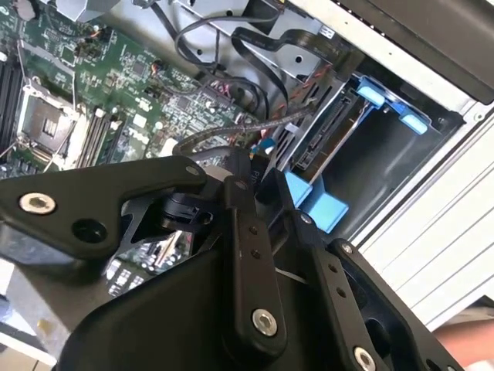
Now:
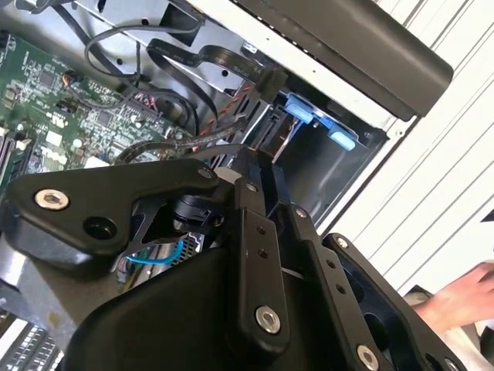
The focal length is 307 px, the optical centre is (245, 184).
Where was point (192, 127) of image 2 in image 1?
[262, 113]
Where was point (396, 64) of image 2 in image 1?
[480, 44]
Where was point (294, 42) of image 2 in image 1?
[372, 26]
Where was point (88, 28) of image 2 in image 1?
[175, 22]
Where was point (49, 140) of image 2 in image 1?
[136, 122]
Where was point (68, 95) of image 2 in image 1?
[154, 82]
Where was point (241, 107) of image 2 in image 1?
[312, 93]
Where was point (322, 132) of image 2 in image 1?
[392, 117]
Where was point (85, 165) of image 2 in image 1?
[163, 146]
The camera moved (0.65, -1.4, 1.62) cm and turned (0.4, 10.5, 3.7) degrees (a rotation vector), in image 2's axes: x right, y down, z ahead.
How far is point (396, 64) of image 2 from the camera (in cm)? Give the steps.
In image 1: (480, 44)
Lens distortion: small
Corrected for the turn = (480, 44) rotated by (-0.4, -10.5, -3.7) degrees = (392, 50)
Disparity in y = 50 − 64 = -14 px
Pixels from centre = 50 − 184 = -134 px
Depth = (focal length × move down − pixels from centre × move ahead) / disparity = (307 × (-1.4) − (-134) × 1.62) / (-14) = (-429.8 − (-217.08)) / (-14) = -212.72 / (-14) = 15.2 cm
